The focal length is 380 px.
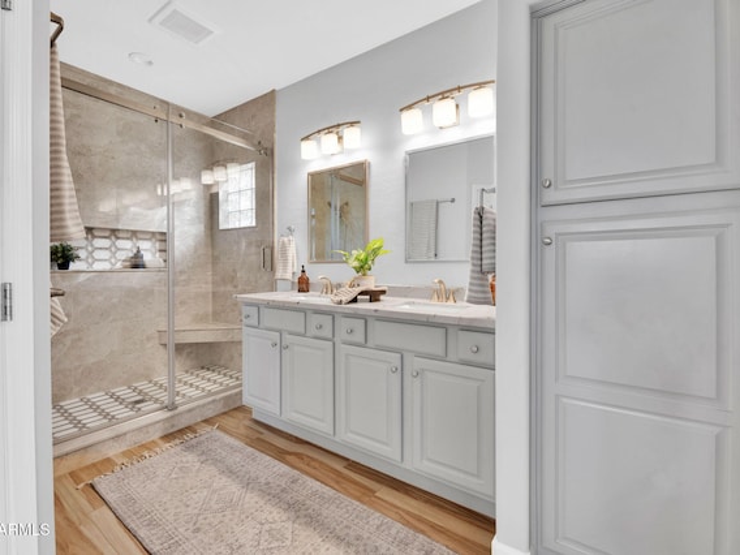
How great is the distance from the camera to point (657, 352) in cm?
117

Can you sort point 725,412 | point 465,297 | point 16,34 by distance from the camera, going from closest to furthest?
point 16,34 < point 725,412 < point 465,297

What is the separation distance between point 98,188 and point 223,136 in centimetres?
112

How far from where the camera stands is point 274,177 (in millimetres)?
3426

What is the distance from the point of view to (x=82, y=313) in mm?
3125

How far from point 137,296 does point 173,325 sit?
0.66 metres

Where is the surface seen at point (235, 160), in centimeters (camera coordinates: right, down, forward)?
(-124, -107, 350)

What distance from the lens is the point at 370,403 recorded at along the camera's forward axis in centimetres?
204

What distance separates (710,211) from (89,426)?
11.1ft

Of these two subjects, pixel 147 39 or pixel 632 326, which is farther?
pixel 147 39

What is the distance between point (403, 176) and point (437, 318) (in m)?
1.22

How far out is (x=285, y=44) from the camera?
8.83 ft

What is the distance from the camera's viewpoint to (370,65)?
9.01 feet

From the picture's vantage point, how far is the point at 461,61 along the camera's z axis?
2337 mm

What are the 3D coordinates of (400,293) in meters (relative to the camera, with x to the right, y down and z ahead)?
(0.21, 0.11, 2.58)

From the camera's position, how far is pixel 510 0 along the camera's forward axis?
1338 mm

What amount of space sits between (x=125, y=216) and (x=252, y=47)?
5.95ft

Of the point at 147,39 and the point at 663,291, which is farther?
the point at 147,39

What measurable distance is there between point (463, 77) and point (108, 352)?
3.48 m

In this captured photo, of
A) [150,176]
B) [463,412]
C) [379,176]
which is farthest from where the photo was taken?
[150,176]

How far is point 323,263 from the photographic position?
3036mm

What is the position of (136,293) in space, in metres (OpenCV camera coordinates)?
(-2.08, 0.14, 3.39)
